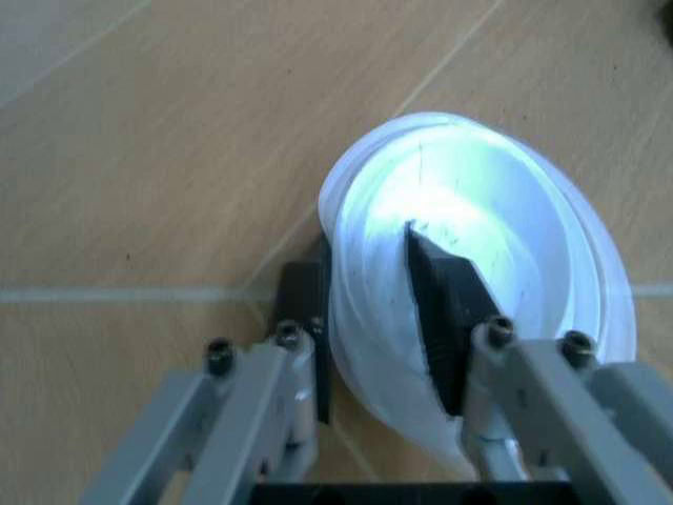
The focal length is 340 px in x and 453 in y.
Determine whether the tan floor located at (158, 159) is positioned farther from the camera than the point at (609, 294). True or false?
true

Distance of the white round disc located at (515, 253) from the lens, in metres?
0.144 m

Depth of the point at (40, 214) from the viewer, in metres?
0.157 m

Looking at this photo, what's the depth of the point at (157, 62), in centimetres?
18.5 cm

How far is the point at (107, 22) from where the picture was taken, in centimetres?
19.6 cm

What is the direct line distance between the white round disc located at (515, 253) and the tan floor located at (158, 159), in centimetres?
16.8 cm

